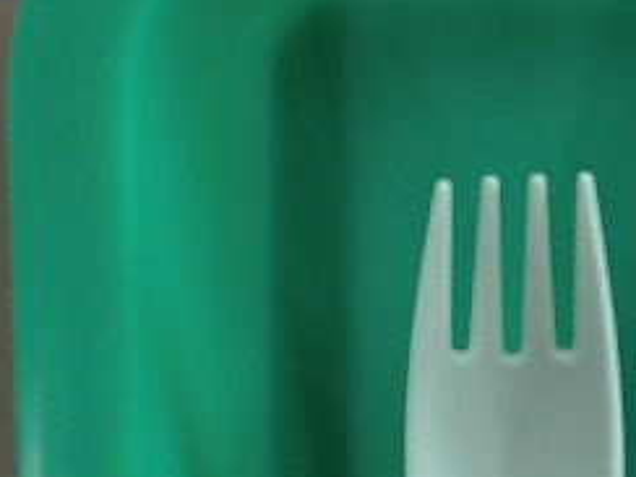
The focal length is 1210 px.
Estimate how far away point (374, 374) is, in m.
0.178
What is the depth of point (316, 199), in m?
0.176
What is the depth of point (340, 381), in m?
0.178
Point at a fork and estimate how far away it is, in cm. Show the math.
Pixel: (514, 462)
Edges: (405, 458), (624, 458)
Size in pixels = 624 − 405 = 219 px
Actual size ≈ 2.7 cm
Distance = focal length × actual size ÷ size in pixels = 1210 × 2.7 ÷ 219 = 14.9 cm
